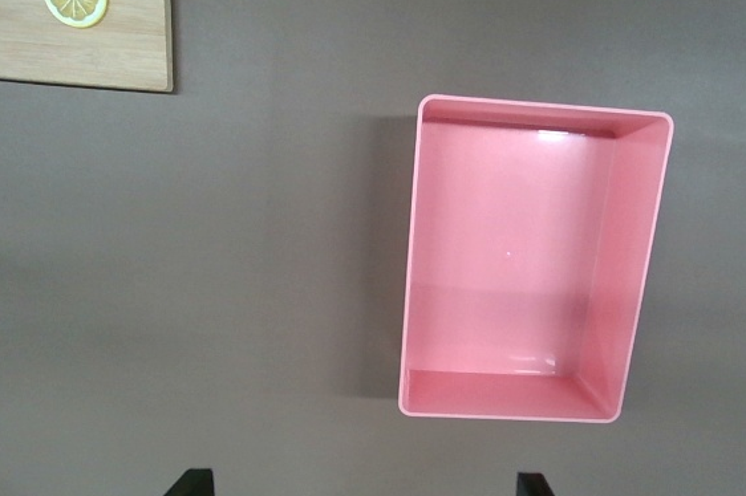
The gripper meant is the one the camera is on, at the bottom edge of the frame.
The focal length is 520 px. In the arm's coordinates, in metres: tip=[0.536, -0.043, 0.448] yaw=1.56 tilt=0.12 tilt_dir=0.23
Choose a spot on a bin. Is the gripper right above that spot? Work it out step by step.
Bin: pixel (639, 267)
Going straight down, the gripper lands at: (379, 258)
Error right in the picture ≈ 0.265 m
Error up in the picture ≈ 0.001 m
Picture right, in the arm's axes = (cos(yaw), sin(yaw)) = (cos(1.56), sin(1.56)) = (0.011, 1.000)
Picture up, in the arm's axes = (-sin(yaw), cos(yaw)) = (-1.000, 0.011)
Move = error right × picture right + error up × picture up = 0.265 × (0.011, 1.000) + 0.001 × (-1.000, 0.011) = (0.002, 0.265) m
Target = tip + move = (0.536, -0.043) + (0.002, 0.265) = (0.538, 0.222) m
Length of the move = √(0.002² + 0.265²) = 0.265 m
Lined up (within 0.02 m)? 0.265 ≥ 0.02, so no
